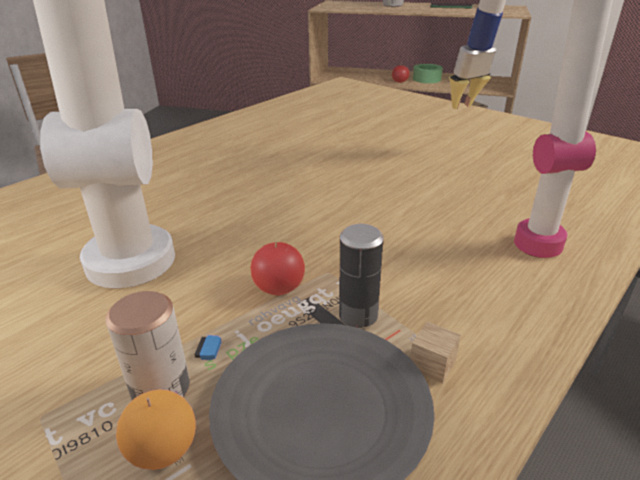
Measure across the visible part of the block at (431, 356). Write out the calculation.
Actual size ≈ 5.8 cm
Edges: (424, 374), (443, 328)
Apparent size = √((443 - 424)² + (374 - 328)²) = 50 px
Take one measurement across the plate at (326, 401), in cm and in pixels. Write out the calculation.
Actual size ≈ 23.7 cm
Edges: (211, 401), (432, 401)
Apparent size = 432 - 211 = 221 px
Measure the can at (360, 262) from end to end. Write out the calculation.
Actual size ≈ 13.7 cm
Edges: (358, 327), (362, 224)
Apparent size = √((362 - 358)² + (327 - 224)²) = 103 px
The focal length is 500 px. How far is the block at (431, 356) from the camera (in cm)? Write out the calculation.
Depth = focal length · actual size / apparent size = 500 · 5.8 / 50 = 58.0 cm
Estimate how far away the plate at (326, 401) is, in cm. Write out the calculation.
Depth = focal length · actual size / apparent size = 500 · 23.7 / 221 = 53.6 cm
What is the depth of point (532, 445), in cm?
50.8
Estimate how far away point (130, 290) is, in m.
0.725
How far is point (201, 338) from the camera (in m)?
0.628
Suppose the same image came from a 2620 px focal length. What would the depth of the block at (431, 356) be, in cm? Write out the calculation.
Depth = focal length · actual size / apparent size = 2620 · 5.8 / 50 = 303.9 cm
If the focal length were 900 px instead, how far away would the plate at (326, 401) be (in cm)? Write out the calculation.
Depth = focal length · actual size / apparent size = 900 · 23.7 / 221 = 96.5 cm
